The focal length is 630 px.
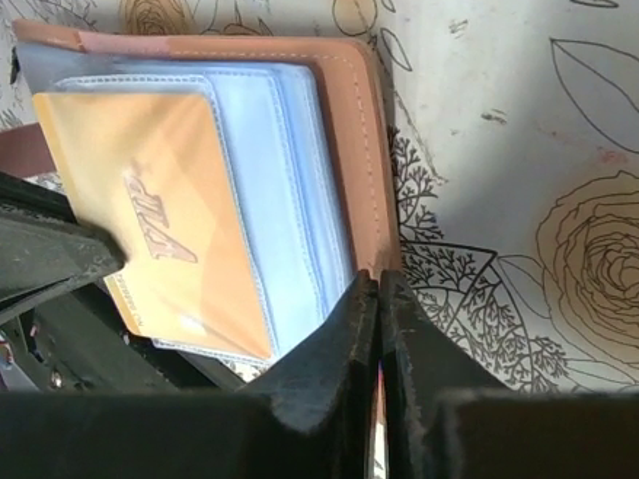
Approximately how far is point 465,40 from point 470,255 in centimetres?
4.6

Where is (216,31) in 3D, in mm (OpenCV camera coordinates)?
(-27, -55, 167)

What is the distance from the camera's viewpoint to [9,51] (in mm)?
268

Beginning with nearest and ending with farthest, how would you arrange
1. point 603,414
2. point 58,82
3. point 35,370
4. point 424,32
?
point 603,414 < point 424,32 < point 58,82 < point 35,370

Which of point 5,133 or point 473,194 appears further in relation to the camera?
point 5,133

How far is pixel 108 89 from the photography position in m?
0.164

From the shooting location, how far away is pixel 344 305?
0.390ft

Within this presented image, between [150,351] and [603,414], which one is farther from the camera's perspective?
[150,351]

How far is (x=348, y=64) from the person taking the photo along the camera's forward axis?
129mm

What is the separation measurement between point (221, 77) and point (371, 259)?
0.054m

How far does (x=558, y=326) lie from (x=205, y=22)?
0.385ft

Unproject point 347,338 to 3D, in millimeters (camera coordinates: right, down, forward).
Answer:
(5, 15, 100)

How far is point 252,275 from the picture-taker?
6.73 inches

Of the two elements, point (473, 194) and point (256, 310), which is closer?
point (473, 194)

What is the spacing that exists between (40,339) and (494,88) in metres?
0.343

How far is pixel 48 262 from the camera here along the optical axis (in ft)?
0.633

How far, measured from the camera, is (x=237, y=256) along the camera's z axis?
0.171 metres

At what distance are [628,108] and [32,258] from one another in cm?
16.6

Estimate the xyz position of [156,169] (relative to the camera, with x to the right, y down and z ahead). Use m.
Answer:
(-0.042, -0.018, 0.169)

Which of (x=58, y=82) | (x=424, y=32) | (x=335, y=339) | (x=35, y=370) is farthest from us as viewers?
(x=35, y=370)

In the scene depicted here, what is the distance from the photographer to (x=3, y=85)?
0.937 ft

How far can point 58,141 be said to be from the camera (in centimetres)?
18.4

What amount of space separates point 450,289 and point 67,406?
11.5 centimetres
